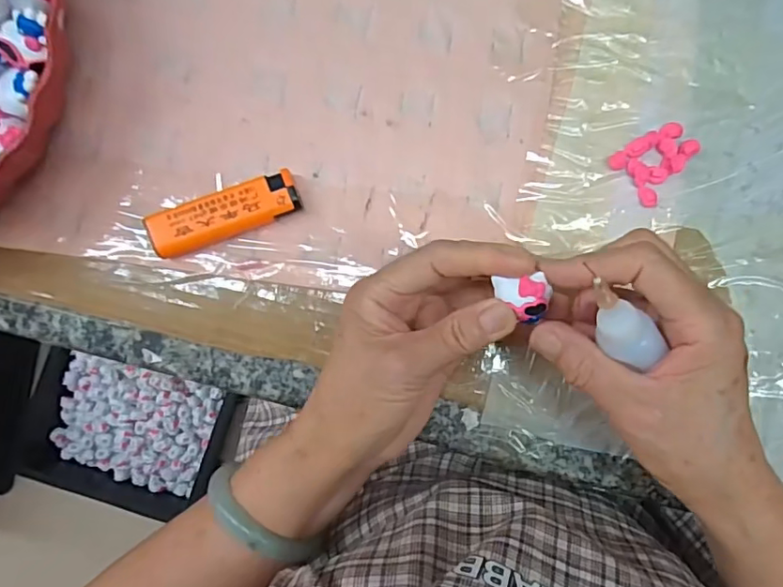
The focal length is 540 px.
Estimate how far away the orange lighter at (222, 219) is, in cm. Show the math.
Edges: (150, 241), (297, 190)
True size ≈ 8.5 cm
Apparent size = √((297 − 150)² + (241 − 190)²) = 156 px
Distance from the camera = focal length × true size / apparent size = 540 × 8.5 / 156 = 29.4 cm
